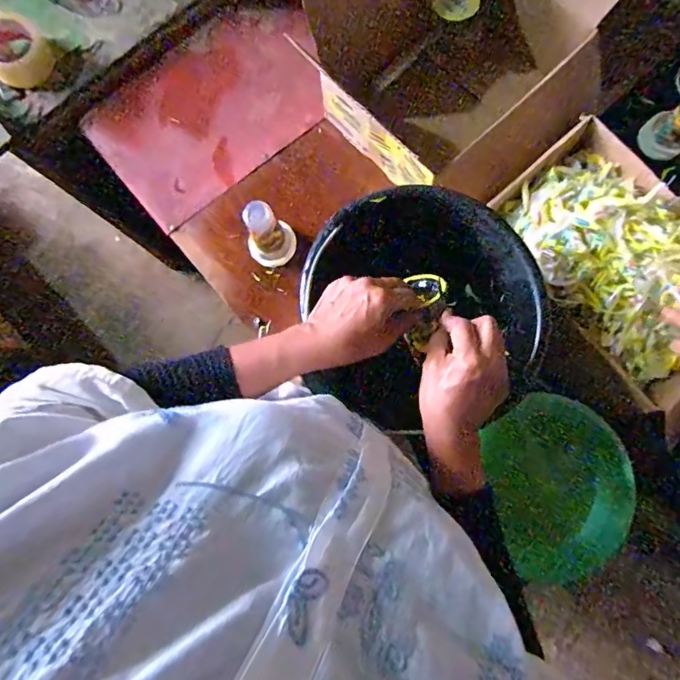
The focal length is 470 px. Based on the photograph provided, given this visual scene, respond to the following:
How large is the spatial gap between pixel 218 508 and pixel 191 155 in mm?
688

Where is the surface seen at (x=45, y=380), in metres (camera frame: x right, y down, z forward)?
(-0.218, 0.028, 0.360)

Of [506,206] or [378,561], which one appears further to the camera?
[506,206]

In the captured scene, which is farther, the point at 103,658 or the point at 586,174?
the point at 586,174

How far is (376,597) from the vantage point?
24.5cm

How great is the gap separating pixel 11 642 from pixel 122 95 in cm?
83.7

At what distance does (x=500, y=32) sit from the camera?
0.68 metres

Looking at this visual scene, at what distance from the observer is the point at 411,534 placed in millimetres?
279

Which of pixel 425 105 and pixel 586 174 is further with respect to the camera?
pixel 425 105

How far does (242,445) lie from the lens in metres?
0.27

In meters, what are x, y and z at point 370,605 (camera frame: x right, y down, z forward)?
(0.015, 0.126, 0.240)

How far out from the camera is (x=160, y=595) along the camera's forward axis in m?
0.20

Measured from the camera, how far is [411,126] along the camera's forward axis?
0.78m

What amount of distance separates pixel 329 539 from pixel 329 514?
0.043 feet

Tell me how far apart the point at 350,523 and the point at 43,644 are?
0.458ft

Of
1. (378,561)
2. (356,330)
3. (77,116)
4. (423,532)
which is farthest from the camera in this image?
(77,116)

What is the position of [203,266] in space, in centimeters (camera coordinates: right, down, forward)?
(-21.9, -12.3, 75.6)

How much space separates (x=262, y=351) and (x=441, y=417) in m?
0.17

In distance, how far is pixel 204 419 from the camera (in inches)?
10.97

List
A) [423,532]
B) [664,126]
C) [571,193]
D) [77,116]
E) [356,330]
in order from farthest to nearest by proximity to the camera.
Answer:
[77,116]
[664,126]
[571,193]
[356,330]
[423,532]

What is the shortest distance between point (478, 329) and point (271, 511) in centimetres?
27.3

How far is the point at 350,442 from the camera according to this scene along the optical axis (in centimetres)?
32.3

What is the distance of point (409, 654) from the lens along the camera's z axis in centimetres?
23.4
